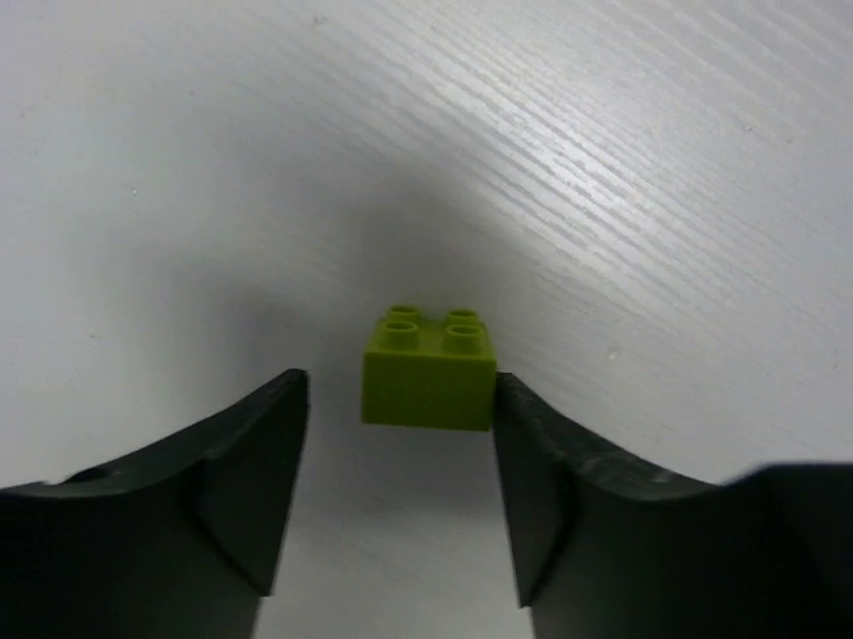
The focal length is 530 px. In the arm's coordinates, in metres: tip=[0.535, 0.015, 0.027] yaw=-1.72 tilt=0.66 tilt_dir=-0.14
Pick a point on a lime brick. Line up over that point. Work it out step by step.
Lime brick: pixel (431, 369)
Where the gripper would land: (397, 383)
Gap right in the picture ~ 0.008 m
Gap up in the picture ~ 0.011 m
Picture right, in the arm's axes = (cos(yaw), sin(yaw)) = (cos(-1.72), sin(-1.72)) = (-0.149, -0.989)
Picture up, in the arm's axes = (-sin(yaw), cos(yaw)) = (0.989, -0.149)
Move = gap right * picture right + gap up * picture up = 0.008 * (-0.149, -0.989) + 0.011 * (0.989, -0.149) = (0.010, -0.010) m
Target = tip + move = (0.535, 0.015) + (0.010, -0.010) = (0.545, 0.005) m
Length of the move = sqrt(0.010**2 + (-0.010)**2) = 0.014 m
Already lined up (within 0.02 m)? 0.014 < 0.02, so yes
